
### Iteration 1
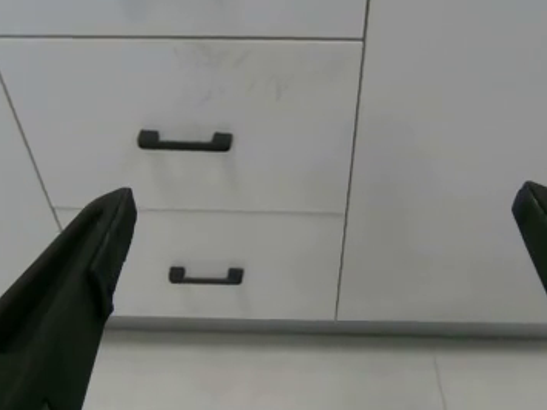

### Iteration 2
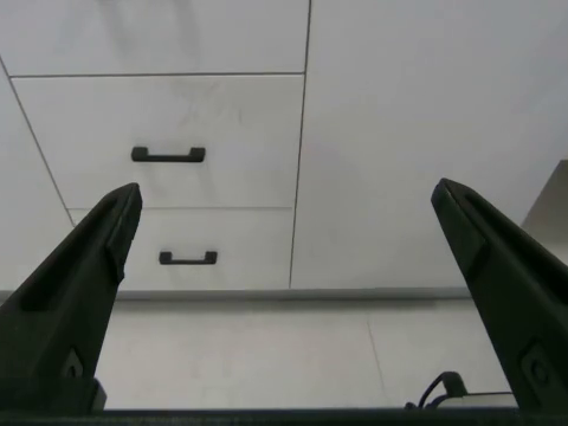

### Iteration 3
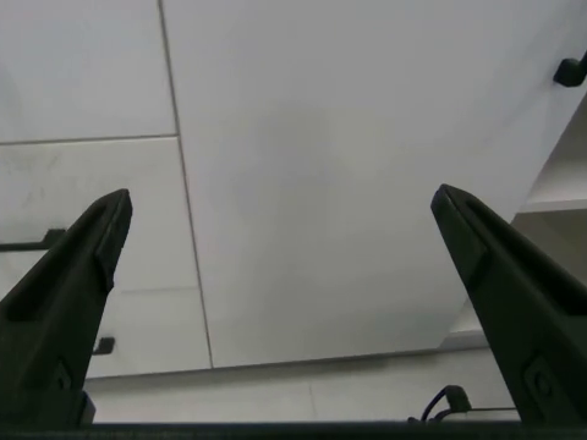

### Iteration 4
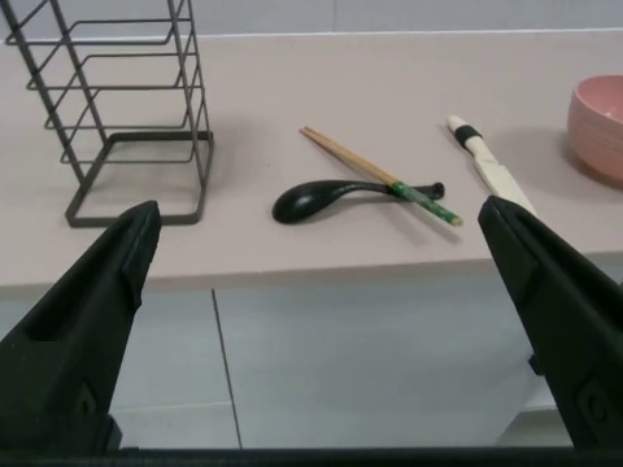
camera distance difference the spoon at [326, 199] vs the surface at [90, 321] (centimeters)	29.5
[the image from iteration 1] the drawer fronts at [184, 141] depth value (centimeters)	57.5
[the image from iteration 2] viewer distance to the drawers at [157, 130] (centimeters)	52.6
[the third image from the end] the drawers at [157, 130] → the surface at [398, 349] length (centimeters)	61.8
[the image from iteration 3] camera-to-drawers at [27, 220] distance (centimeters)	40.0
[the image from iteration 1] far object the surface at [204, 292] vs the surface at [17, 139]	surface at [204, 292]
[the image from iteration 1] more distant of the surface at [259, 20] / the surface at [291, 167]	surface at [291, 167]
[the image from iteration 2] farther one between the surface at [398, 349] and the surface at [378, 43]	surface at [398, 349]
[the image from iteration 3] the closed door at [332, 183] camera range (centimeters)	43.0
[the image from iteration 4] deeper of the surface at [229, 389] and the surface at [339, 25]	surface at [339, 25]
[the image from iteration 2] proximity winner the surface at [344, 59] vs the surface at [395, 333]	surface at [344, 59]
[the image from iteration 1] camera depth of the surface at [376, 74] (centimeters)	51.3
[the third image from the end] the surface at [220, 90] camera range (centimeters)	49.4
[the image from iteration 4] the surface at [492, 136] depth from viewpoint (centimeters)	51.2
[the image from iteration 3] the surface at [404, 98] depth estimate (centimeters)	38.1
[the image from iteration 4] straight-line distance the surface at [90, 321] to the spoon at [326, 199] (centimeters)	30.3
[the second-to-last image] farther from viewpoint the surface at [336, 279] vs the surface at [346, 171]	surface at [336, 279]
